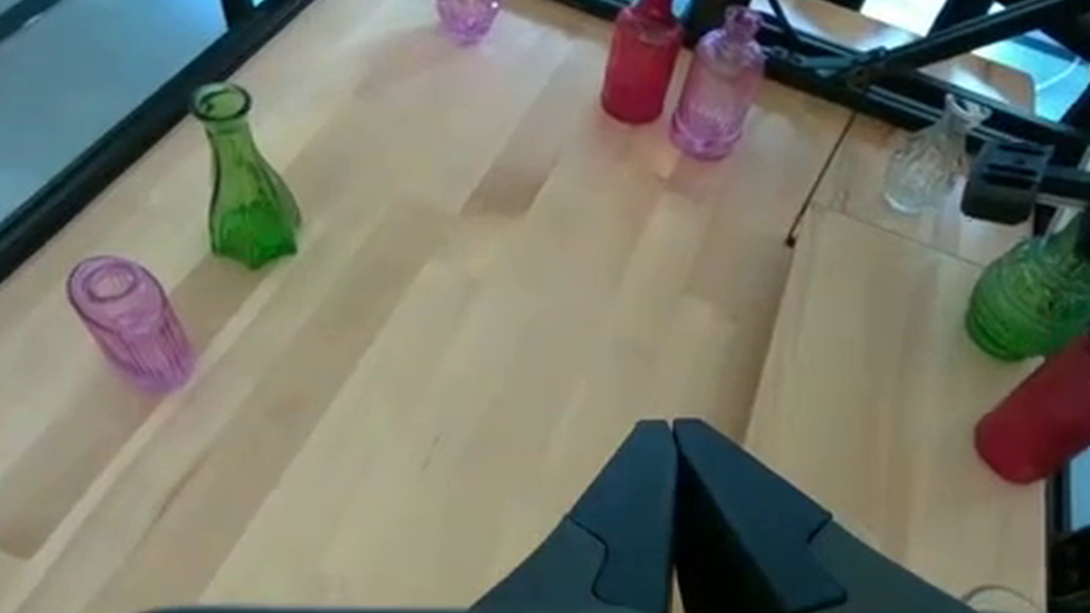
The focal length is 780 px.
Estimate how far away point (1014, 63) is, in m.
0.871
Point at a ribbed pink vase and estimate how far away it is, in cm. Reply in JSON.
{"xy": [116, 295], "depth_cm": 44.4}
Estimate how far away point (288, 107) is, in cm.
65.7
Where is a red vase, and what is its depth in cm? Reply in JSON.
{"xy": [647, 30], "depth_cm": 65.9}
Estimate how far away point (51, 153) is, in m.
1.644
